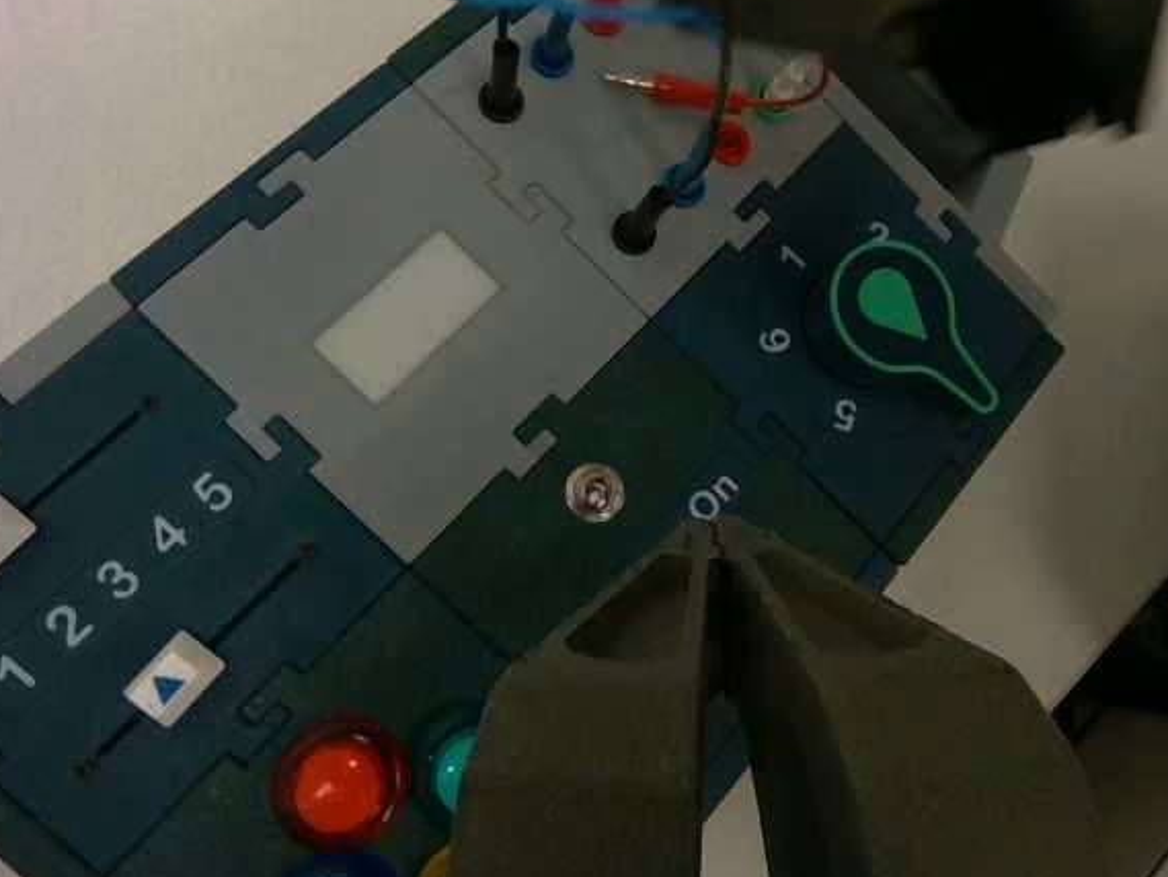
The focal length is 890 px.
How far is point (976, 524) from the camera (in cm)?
35.5
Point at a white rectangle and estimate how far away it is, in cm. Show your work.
Position in the image: (407, 319)
Opposite edges: (342, 376), (469, 256)
Span in pixels = sqrt((469 - 342)**2 + (376 - 256)**2) = 175 px
Physical span ~ 4.9 cm
Distance from the camera = focal length * physical span / span in pixels = 890 * 4.9 / 175 = 24.9 cm
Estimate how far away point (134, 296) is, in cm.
23.4
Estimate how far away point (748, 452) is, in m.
0.270
